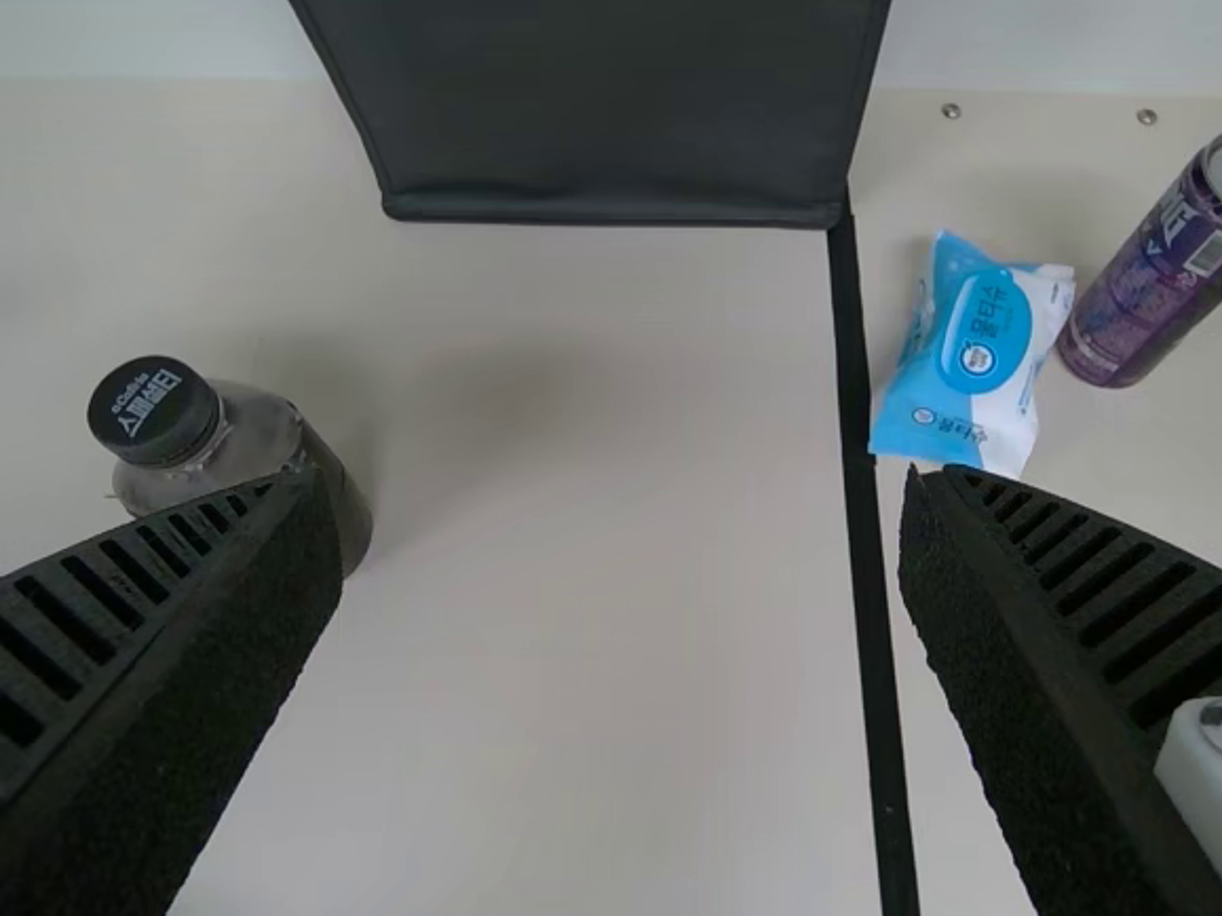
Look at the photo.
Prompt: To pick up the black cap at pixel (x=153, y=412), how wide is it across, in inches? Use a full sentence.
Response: Width-wise, the black cap at pixel (x=153, y=412) comes in at 1.6 in.

